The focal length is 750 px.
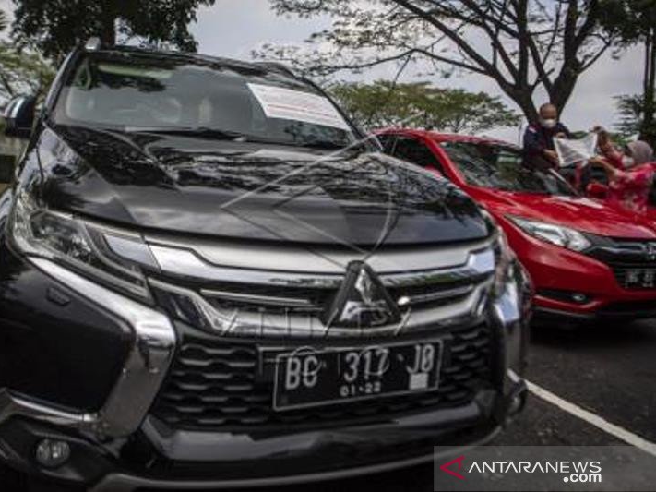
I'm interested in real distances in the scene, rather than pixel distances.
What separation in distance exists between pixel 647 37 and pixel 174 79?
41.8 feet

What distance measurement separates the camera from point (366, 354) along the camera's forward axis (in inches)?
79.2

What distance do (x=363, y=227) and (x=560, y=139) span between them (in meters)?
5.77

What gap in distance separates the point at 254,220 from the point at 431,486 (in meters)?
1.21

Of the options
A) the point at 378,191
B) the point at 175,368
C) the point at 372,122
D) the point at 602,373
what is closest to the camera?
the point at 175,368

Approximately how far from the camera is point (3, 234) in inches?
85.5

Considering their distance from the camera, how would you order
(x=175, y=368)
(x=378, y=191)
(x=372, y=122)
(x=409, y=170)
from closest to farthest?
1. (x=175, y=368)
2. (x=378, y=191)
3. (x=409, y=170)
4. (x=372, y=122)

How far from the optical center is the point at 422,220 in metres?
2.32

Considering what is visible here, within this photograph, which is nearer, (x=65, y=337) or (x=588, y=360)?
(x=65, y=337)

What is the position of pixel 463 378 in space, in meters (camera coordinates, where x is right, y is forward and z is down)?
(0.41, 2.25, 0.40)

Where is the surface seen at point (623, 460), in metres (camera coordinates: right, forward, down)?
(1.17, 2.98, 0.85)

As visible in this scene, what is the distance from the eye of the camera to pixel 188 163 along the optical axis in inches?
96.0

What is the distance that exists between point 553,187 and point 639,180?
1485 millimetres

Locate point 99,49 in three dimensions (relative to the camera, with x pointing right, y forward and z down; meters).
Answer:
(-1.14, 3.74, -0.98)

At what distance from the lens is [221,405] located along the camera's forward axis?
1922 mm

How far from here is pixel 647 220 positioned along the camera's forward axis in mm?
5503

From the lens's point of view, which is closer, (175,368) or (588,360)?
(175,368)

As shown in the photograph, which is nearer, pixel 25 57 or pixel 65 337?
pixel 65 337

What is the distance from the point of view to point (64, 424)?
1.88 meters

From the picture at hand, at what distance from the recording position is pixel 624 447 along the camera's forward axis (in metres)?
3.17

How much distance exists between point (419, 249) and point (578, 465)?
1.29 m

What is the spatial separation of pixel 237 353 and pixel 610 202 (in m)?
5.69

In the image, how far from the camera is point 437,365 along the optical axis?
2137 mm
